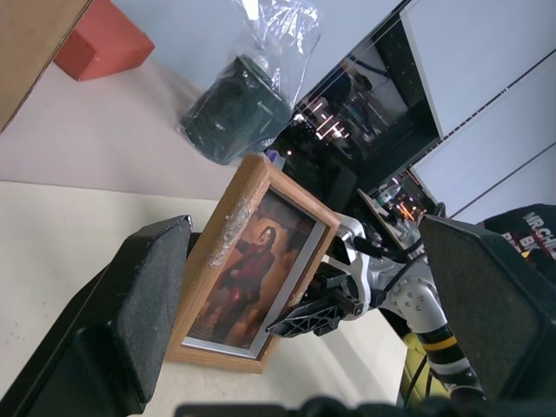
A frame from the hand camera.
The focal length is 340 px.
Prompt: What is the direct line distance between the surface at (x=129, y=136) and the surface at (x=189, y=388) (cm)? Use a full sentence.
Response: From the surface at (x=129, y=136) to the surface at (x=189, y=388) it is 31.2 cm.

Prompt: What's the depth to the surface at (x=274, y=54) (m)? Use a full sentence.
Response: Looking through the camera, the surface at (x=274, y=54) is about 0.563 m away.

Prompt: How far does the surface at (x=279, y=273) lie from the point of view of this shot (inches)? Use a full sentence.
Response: The distance from the camera to the surface at (x=279, y=273) is 11.8 in.

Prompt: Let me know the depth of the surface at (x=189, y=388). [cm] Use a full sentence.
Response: The camera sees the surface at (x=189, y=388) at a depth of 24.5 cm.

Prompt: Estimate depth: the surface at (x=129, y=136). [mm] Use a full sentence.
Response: The estimated depth of the surface at (x=129, y=136) from the camera is 428 mm.

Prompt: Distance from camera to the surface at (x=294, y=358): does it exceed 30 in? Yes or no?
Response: No.

